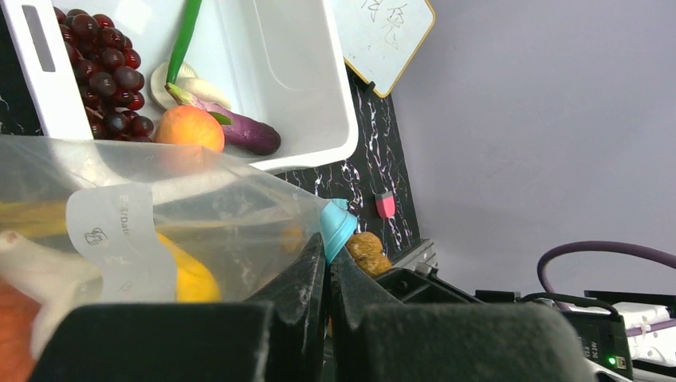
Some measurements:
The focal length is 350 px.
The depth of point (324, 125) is 45 centimeters.
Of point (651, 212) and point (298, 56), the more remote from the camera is point (651, 212).
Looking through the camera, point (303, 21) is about 44 centimeters away.
